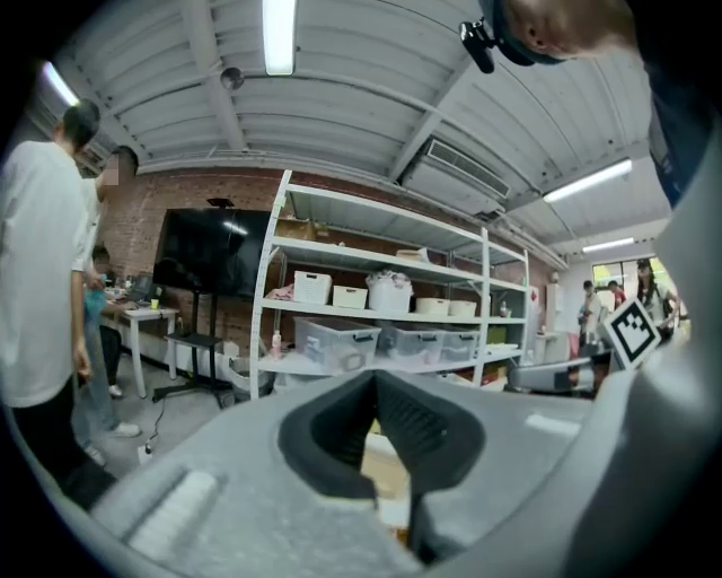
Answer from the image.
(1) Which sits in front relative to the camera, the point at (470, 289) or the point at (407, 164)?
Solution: The point at (407, 164).
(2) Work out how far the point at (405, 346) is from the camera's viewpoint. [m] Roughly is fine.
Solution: Approx. 1.2 meters.
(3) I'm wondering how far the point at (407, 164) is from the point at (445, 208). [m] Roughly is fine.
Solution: Approx. 0.7 meters.
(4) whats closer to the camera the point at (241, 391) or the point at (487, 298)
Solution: The point at (241, 391).
